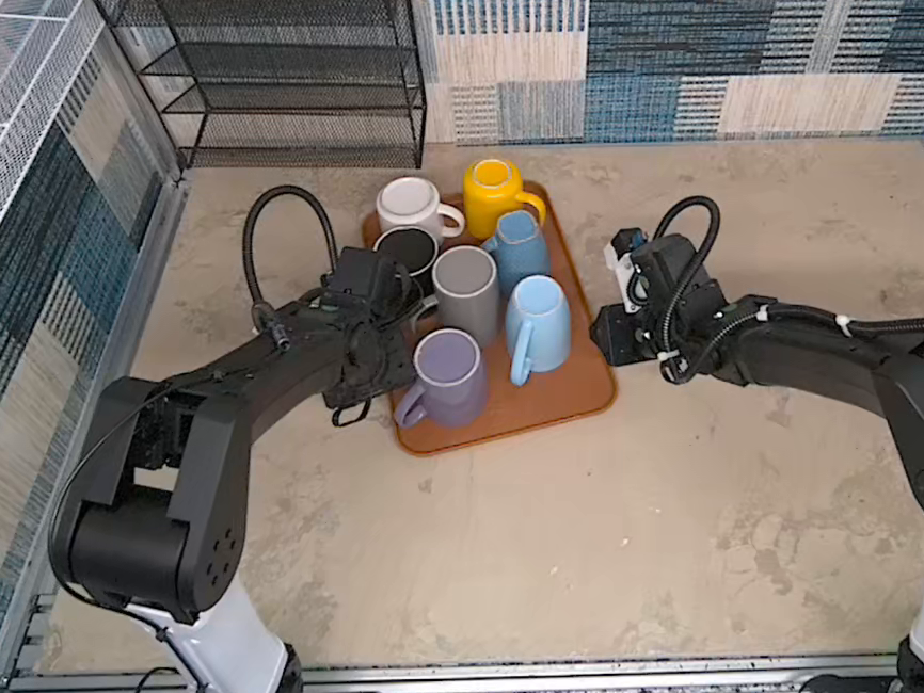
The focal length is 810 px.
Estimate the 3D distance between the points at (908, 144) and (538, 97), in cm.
57.7
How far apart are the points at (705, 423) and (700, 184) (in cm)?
38.5
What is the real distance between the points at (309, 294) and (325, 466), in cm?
25.5
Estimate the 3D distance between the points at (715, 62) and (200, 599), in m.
0.95
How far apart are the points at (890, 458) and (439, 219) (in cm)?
61.5
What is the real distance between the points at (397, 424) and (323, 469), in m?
0.10
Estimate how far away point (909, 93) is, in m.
1.21
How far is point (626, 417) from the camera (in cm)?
96.0
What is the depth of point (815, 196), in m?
1.19
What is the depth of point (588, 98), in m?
1.21
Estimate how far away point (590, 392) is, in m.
0.96
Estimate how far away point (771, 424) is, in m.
0.95
